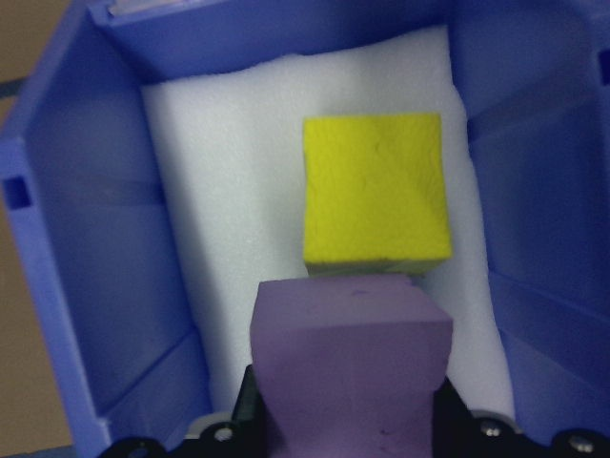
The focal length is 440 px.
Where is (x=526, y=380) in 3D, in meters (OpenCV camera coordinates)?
(0.111, 0.077, 0.225)

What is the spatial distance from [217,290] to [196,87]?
115 millimetres

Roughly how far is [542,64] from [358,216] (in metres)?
0.09

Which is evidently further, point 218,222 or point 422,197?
point 218,222

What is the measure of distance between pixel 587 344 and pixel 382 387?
9.1 cm

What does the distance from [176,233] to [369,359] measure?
16.3 centimetres

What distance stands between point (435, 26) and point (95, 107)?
17.6cm

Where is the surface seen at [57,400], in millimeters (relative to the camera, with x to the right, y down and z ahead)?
(-170, 115, 297)

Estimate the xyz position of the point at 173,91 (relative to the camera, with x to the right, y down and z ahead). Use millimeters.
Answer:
(-75, -77, 244)

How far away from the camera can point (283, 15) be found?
0.709 ft

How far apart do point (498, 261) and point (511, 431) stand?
139mm

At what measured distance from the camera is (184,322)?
0.805 ft

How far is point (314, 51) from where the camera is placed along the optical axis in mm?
241

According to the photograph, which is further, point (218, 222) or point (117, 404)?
point (218, 222)

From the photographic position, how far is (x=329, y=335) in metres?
0.12

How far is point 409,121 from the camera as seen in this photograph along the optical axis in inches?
7.37

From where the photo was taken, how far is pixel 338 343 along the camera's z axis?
0.12 metres

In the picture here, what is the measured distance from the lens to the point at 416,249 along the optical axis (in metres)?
0.19

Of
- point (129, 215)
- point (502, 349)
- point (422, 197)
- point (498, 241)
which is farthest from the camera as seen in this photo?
point (502, 349)

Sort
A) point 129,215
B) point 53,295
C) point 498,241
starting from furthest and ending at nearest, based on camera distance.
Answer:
point 498,241 > point 129,215 > point 53,295

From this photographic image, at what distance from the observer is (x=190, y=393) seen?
9.18 inches

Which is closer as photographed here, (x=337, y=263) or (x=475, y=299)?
(x=337, y=263)

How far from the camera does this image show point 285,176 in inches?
9.76
